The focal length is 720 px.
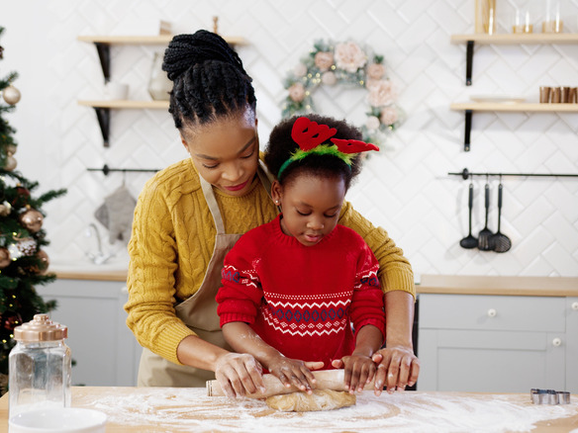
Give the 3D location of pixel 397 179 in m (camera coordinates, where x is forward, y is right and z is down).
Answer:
(3.45, 0.51, -0.18)

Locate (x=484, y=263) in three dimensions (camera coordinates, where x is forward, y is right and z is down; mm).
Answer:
(3431, 916, 221)

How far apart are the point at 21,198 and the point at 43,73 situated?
1.44m

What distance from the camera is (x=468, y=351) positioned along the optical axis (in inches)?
115

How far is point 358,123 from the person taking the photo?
3.43 meters

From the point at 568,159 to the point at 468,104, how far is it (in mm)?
567

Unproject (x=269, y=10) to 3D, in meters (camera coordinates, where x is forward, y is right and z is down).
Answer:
(3.45, -0.09, -0.99)

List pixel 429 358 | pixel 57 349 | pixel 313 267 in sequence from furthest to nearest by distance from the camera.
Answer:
pixel 429 358 → pixel 313 267 → pixel 57 349

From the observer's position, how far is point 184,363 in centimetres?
141

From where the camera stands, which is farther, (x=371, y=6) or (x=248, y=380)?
(x=371, y=6)

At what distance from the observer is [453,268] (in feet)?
11.3

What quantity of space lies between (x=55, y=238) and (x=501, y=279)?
2.16 meters

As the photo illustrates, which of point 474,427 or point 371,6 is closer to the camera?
point 474,427

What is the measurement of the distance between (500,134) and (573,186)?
0.41 m

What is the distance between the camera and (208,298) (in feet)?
5.25

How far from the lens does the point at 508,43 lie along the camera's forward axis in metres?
3.33

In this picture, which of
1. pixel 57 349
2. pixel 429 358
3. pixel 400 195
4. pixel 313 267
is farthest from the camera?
pixel 400 195

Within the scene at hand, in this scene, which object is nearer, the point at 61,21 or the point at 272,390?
the point at 272,390

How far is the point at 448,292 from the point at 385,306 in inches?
56.9

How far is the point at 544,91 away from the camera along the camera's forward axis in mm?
3248

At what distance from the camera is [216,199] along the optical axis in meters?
1.58

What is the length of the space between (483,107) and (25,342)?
2.58m

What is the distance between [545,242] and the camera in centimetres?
340
